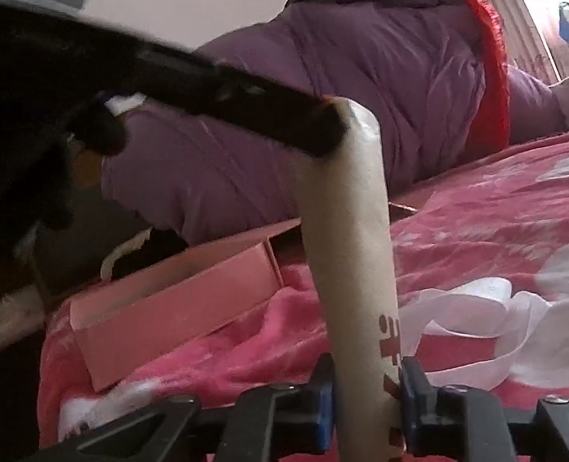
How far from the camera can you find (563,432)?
0.064 metres

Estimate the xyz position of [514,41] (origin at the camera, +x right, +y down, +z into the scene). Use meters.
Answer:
(1.169, -1.036, 2.076)

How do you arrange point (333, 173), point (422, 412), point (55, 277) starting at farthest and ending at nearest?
point (55, 277) > point (333, 173) > point (422, 412)

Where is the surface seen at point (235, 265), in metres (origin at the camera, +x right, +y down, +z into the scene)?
(-0.051, 0.035, 0.475)

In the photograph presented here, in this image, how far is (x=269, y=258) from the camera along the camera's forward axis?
0.496 m

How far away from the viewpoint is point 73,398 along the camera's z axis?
15.50 inches

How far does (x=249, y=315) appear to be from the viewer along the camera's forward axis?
44.0 cm

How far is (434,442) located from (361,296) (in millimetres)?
43

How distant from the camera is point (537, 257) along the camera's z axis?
0.298 meters

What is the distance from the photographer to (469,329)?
21.7 cm

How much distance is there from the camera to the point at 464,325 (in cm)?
21.7

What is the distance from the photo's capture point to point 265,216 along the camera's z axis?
0.808m

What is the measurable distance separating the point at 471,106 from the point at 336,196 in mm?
806

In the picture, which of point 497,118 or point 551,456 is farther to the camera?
point 497,118

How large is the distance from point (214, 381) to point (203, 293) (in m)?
0.165

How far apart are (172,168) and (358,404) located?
0.696 metres

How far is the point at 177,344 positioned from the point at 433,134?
2.056 ft

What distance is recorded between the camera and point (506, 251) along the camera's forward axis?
1.098 feet

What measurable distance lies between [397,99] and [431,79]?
0.255 ft

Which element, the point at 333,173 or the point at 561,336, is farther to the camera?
the point at 561,336

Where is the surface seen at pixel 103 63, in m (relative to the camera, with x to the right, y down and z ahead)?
(-0.058, -0.052, 0.130)

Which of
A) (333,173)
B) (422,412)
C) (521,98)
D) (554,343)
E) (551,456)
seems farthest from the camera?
(521,98)
